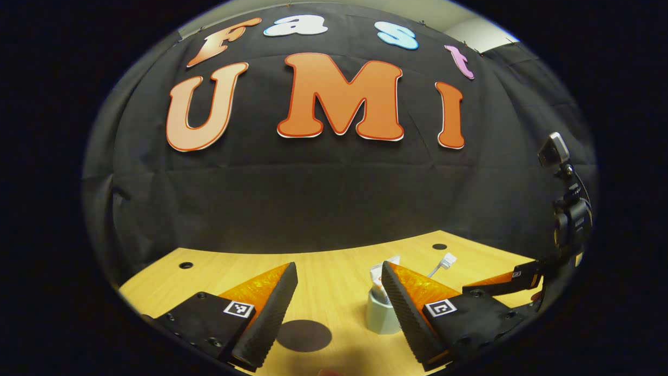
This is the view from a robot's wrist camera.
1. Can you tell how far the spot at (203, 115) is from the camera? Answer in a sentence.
The depth of the spot at (203, 115) is 36.3 centimeters.
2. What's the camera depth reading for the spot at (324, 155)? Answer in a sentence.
The picture puts the spot at (324, 155) at a depth of 48.0 centimeters.
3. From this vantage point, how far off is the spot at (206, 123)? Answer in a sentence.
The camera sees the spot at (206, 123) at a depth of 37.2 centimeters.
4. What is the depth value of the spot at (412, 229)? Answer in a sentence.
The range from the camera to the spot at (412, 229) is 62.7 centimeters.
